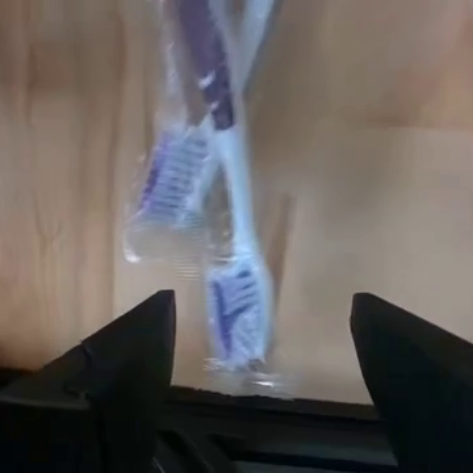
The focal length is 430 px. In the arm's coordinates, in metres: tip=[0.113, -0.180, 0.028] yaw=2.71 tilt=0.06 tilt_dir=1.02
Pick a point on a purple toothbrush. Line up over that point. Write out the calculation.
Purple toothbrush: pixel (239, 196)
Spot straight below the gripper: (254, 260)
Error right in the image ≈ -0.005 m
Error up in the image ≈ 0.022 m
Image right, in the arm's axes = (cos(yaw), sin(yaw)) = (cos(2.71), sin(2.71)) = (-0.908, 0.418)
Image up, in the arm's axes = (-sin(yaw), cos(yaw)) = (-0.418, -0.908)
Move = error right · image right + error up · image up = -0.005 · (-0.908, 0.418) + 0.022 · (-0.418, -0.908) = (-0.005, -0.022) m
Goal = tip + move = (0.113, -0.180) + (-0.005, -0.022) = (0.108, -0.202) m
Distance to move = √((-0.005)² + (-0.022)²) = 0.023 m
Lined up before moving (within 0.02 m)? 0.023 ≥ 0.02, so no
